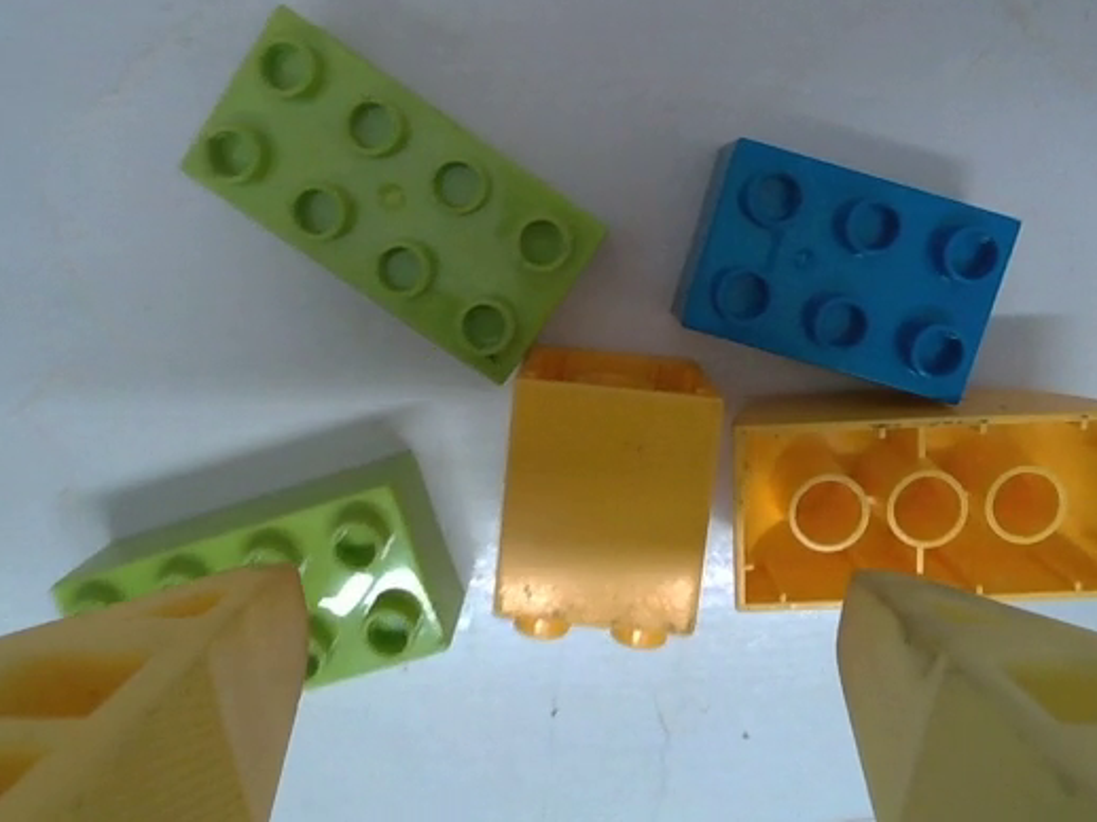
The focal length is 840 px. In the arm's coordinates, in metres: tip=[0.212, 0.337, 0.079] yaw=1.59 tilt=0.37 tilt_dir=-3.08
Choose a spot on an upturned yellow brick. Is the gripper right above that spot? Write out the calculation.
Upturned yellow brick: pixel (932, 501)
Going straight down, the gripper lands at: (582, 512)
Offset right in the image ≈ 0.058 m
Offset up in the image ≈ -0.001 m
Image right, in the arm's axes = (cos(yaw), sin(yaw)) = (cos(1.59), sin(1.59)) = (-0.019, 1.000)
Image up, in the arm's axes = (-sin(yaw), cos(yaw)) = (-1.000, -0.019)
Move = offset right · image right + offset up · image up = 0.058 · (-0.019, 1.000) + (-0.001) · (-1.000, -0.019) = (0.000, 0.058) m
Target = tip + move = (0.212, 0.337) + (0.000, 0.058) = (0.212, 0.395) m
Length of the move = √(0.000² + 0.058²) = 0.058 m
Lined up (within 0.02 m)? 0.058 ≥ 0.02, so no
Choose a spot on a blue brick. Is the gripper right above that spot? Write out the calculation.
Blue brick: pixel (852, 263)
Going straight down, the gripper lands at: (582, 512)
Offset right in the image ≈ 0.044 m
Offset up in the image ≈ 0.037 m
Image right, in the arm's axes = (cos(yaw), sin(yaw)) = (cos(1.59), sin(1.59)) = (-0.019, 1.000)
Image up, in the arm's axes = (-sin(yaw), cos(yaw)) = (-1.000, -0.019)
Move = offset right · image right + offset up · image up = 0.044 · (-0.019, 1.000) + 0.037 · (-1.000, -0.019) = (-0.038, 0.043) m
Target = tip + move = (0.212, 0.337) + (-0.038, 0.043) = (0.174, 0.380) m
Length of the move = √((-0.038)² + 0.043²) = 0.057 m
Lined up (within 0.02 m)? 0.057 ≥ 0.02, so no
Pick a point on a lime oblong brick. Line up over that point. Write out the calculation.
Lime oblong brick: pixel (390, 193)
Going straight down, the gripper lands at: (582, 512)
Offset right in the image ≈ -0.030 m
Offset up in the image ≈ 0.049 m
Image right, in the arm's axes = (cos(yaw), sin(yaw)) = (cos(1.59), sin(1.59)) = (-0.019, 1.000)
Image up, in the arm's axes = (-sin(yaw), cos(yaw)) = (-1.000, -0.019)
Move = offset right · image right + offset up · image up = -0.030 · (-0.019, 1.000) + 0.049 · (-1.000, -0.019) = (-0.048, -0.031) m
Target = tip + move = (0.212, 0.337) + (-0.048, -0.031) = (0.164, 0.306) m
Length of the move = √((-0.048)² + (-0.031)²) = 0.057 m
Lined up already (within 0.02 m)? 0.057 ≥ 0.02, so no
